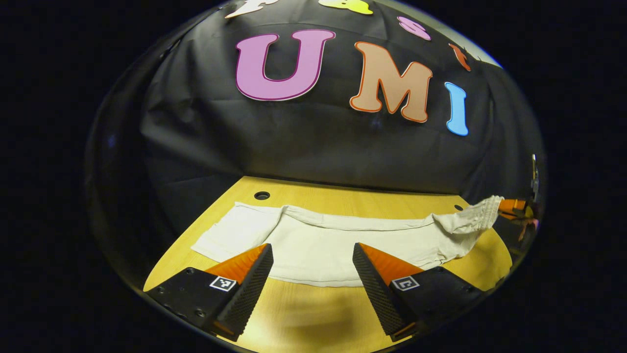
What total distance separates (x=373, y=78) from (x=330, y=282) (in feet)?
1.80

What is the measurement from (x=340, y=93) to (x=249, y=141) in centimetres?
33.2

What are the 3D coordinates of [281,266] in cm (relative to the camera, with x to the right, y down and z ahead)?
(-5.3, 16.6, 22.0)

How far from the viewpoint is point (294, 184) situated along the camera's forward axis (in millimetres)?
546

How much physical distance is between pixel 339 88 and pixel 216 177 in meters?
0.56

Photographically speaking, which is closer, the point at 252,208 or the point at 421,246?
the point at 421,246

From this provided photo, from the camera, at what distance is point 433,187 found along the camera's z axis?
51.1 centimetres

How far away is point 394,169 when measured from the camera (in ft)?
1.61

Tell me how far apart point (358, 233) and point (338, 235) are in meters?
0.05

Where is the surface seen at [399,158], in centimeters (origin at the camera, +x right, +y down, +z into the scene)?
(29.0, -7.9, 46.6)

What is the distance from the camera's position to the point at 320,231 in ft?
1.05

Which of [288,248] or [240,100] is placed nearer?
[288,248]

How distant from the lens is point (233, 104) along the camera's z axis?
15.34 inches

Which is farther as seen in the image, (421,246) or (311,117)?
(311,117)

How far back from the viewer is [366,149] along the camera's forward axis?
0.46 m

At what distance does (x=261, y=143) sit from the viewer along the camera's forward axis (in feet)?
1.58

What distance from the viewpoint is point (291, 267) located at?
0.22 meters

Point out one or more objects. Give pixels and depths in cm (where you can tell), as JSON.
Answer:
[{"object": "trousers", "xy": [338, 245], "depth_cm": 28.3}, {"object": "waist", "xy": [477, 215]}, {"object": "tabletop", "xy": [313, 314]}]
